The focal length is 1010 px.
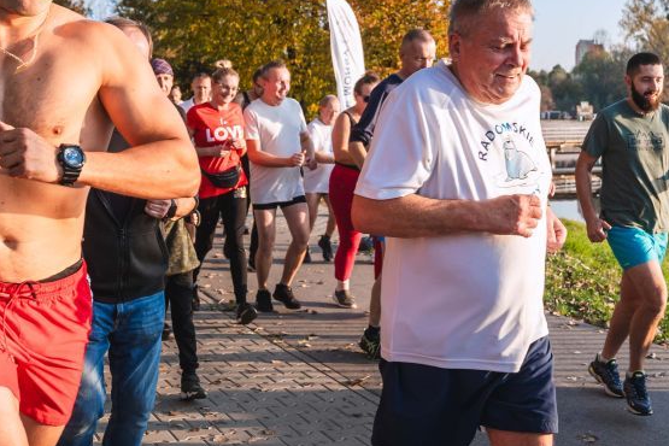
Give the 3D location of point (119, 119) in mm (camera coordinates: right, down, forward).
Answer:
(-683, -334, 3280)

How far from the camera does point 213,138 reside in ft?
27.7

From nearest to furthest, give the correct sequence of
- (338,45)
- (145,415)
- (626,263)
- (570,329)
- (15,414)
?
(15,414)
(145,415)
(626,263)
(570,329)
(338,45)

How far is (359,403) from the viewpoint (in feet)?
21.8

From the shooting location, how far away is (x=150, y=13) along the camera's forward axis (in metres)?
35.3

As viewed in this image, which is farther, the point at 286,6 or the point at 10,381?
the point at 286,6

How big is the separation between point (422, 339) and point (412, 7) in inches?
979

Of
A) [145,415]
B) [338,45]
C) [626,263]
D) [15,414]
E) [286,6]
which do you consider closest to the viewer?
[15,414]

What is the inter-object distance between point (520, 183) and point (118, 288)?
1.95 metres

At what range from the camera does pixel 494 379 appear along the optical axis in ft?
10.7

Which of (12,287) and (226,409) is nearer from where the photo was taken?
(12,287)

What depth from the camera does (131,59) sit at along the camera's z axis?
3294 millimetres

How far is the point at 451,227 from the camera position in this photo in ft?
10.6

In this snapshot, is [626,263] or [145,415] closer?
[145,415]

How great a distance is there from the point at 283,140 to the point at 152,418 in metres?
3.89

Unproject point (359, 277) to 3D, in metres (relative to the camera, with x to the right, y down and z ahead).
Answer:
(0.29, 0.60, 11.31)

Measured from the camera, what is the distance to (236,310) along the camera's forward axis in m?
9.21

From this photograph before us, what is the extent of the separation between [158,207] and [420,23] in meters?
23.7

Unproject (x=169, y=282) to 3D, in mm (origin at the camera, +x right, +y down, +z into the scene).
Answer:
(-959, 339, 6075)

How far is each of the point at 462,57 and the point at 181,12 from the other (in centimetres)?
2900

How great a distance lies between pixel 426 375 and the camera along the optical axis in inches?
130

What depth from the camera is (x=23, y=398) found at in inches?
123

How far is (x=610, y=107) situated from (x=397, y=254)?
3.22 metres
